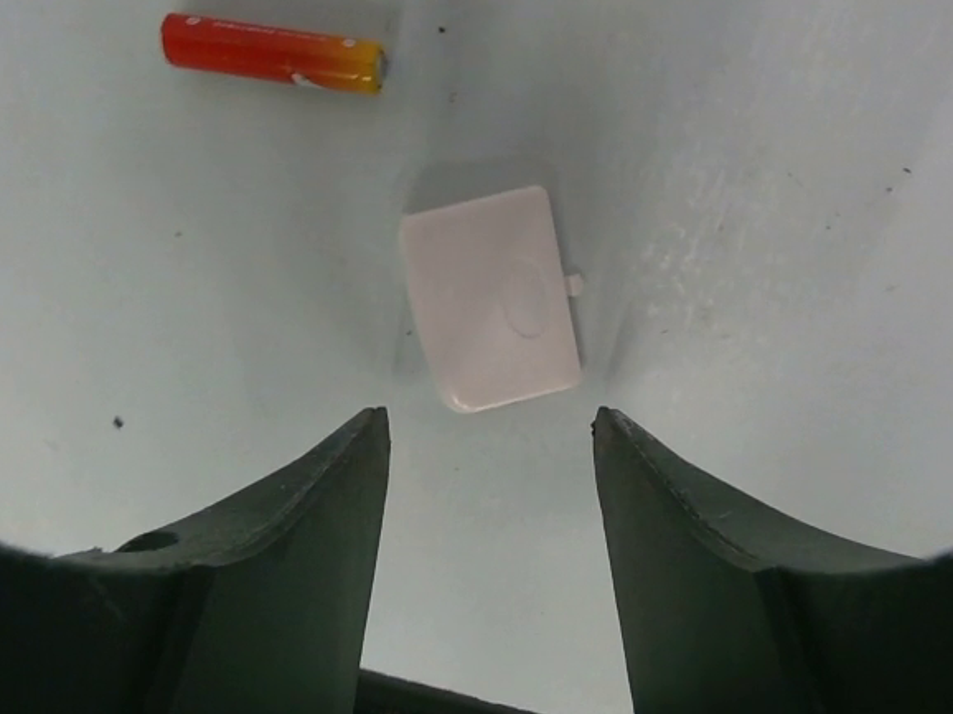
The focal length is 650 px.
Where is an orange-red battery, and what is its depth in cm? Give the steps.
Position in the image: (274, 53)
Endpoints: (162, 38), (384, 70)
Apparent span = sqrt((384 - 162)**2 + (70 - 38)**2) = 224 px
Actual span ~ 4.4 cm
Distance = focal length * actual span / apparent span = 650 * 4.4 / 224 = 12.8 cm
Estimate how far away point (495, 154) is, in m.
0.14
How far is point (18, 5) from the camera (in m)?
0.13
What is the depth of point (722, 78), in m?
0.13
